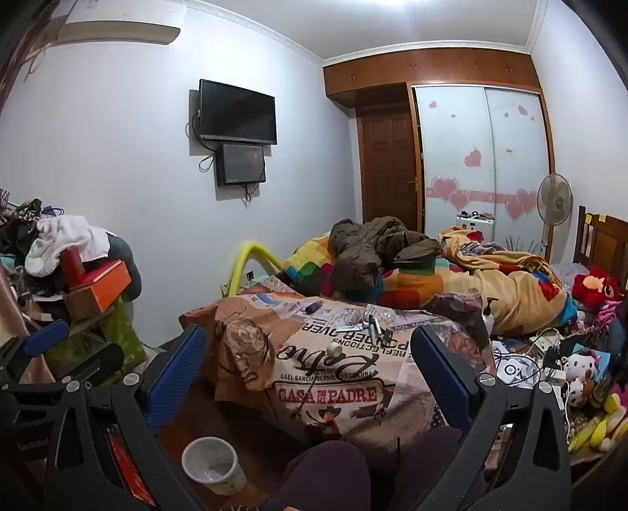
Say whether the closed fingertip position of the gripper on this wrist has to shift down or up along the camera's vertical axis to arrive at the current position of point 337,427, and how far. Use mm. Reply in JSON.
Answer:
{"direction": "down", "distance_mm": 346}

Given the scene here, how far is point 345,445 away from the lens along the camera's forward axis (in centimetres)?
34.2

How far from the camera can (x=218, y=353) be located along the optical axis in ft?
2.17

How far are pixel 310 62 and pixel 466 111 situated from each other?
5.842 feet

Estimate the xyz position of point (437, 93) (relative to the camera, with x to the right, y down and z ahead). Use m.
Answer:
(1.335, -1.707, 1.769)

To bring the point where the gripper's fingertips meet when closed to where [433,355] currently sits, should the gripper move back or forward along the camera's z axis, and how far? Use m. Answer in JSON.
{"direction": "back", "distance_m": 0.034}

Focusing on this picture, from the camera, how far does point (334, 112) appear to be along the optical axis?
2.61 m

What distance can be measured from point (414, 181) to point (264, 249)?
2.14m

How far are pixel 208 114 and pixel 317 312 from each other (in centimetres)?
133.5

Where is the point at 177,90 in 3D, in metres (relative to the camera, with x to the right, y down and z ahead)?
(-0.811, -1.061, 1.079)

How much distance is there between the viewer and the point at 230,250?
1.66 metres

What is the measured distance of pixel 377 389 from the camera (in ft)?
1.58

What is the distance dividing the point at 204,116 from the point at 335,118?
195.8 cm

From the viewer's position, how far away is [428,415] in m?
0.39

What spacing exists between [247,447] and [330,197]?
8.255ft

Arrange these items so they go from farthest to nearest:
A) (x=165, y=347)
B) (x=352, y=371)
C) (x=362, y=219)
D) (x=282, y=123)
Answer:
(x=362, y=219), (x=282, y=123), (x=165, y=347), (x=352, y=371)

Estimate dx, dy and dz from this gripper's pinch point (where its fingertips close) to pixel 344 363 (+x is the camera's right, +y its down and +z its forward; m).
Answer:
(0.092, 0.220, 0.430)

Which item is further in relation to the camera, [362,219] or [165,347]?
[362,219]

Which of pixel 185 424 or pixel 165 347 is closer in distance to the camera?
pixel 185 424

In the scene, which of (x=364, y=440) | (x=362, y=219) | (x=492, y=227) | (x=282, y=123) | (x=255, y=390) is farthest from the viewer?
(x=362, y=219)

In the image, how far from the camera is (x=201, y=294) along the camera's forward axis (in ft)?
4.89

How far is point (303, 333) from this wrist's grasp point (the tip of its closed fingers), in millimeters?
608

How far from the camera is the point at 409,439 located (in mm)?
383

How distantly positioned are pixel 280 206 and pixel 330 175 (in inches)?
37.85

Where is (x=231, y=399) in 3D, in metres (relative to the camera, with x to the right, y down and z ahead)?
(-0.230, 0.424, 0.629)

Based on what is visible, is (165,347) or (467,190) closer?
(165,347)

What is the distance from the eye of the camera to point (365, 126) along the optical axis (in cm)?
290.4
